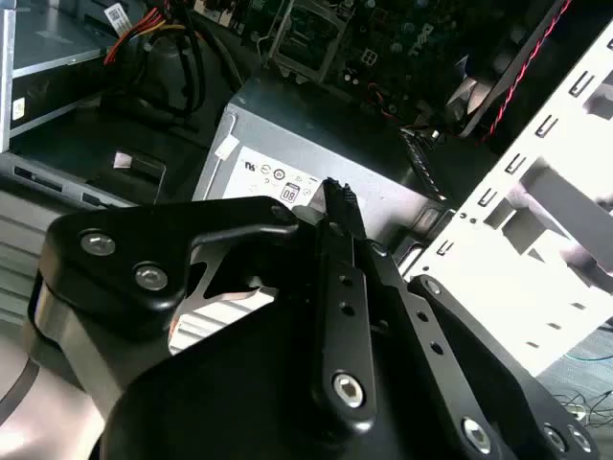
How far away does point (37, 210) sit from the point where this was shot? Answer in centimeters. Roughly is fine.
The depth is 22 cm.

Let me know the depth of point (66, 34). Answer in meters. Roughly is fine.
The camera is 0.27 m from point (66, 34).

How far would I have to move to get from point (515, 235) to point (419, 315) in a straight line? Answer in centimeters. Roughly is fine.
About 36 cm apart.

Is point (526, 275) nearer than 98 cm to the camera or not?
yes

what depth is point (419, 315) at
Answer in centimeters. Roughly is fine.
Looks like 9 cm.

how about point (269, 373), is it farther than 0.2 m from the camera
no

